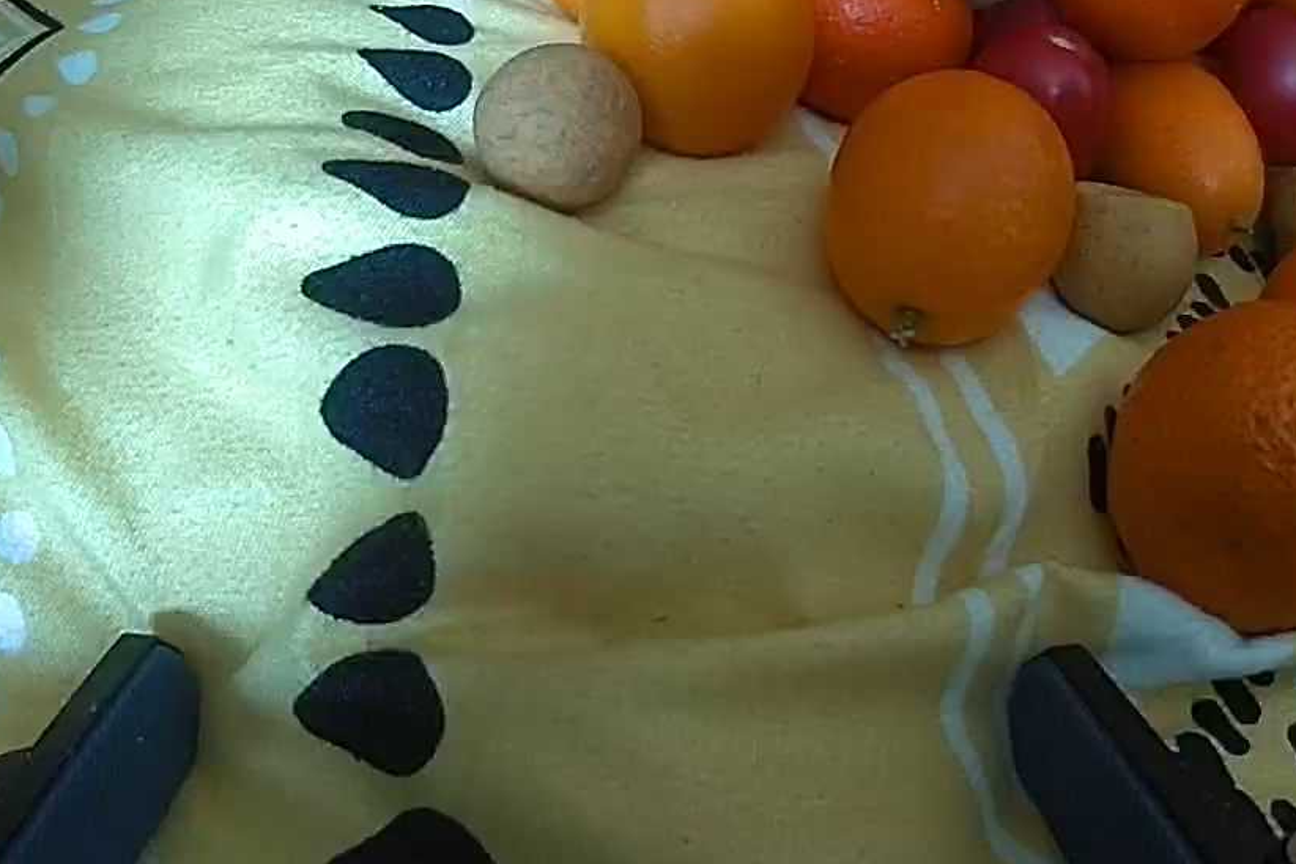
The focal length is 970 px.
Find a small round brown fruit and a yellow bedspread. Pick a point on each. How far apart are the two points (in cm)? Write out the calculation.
Small round brown fruit: at (555, 121), depth ~ 12.0 cm
Yellow bedspread: at (608, 853), depth ~ 7.4 cm
Difference in the image plane ~ 7.3 cm
Depth difference = 12.0 - 7.4 = 4.6 cm
Total distance = sqrt(difference in the image plane**2 + depth difference**2) = sqrt(7.3**2 + 4.6**2) = 8.6 cm
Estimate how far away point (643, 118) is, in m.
0.14
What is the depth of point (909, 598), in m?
0.09
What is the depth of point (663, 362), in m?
0.10
